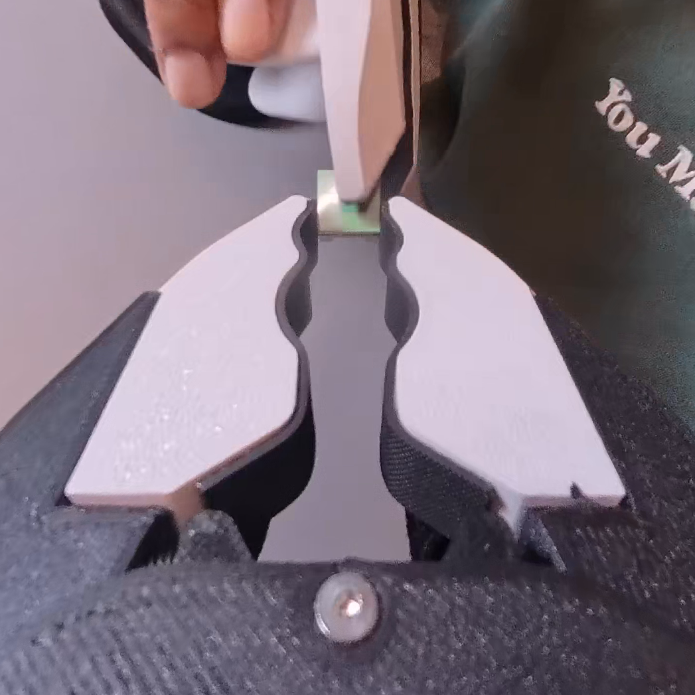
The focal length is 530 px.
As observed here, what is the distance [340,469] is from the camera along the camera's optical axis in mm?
255

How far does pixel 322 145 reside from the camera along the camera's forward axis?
1.003ft

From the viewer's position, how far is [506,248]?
0.938 ft

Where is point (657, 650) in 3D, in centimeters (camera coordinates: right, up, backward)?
(2.7, -2.6, -5.4)

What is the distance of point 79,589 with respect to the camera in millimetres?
61

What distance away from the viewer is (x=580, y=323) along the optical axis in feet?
0.88

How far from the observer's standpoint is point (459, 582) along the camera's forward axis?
0.188 ft

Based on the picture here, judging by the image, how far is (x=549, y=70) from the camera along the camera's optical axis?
24.4 centimetres

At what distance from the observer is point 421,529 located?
0.862ft

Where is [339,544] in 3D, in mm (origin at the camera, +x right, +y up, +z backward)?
(-3, -78, -246)

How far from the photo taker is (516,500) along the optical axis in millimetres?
68

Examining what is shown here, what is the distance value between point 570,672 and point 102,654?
0.133ft

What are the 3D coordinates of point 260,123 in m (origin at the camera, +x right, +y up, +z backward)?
(-0.050, 0.131, -0.288)
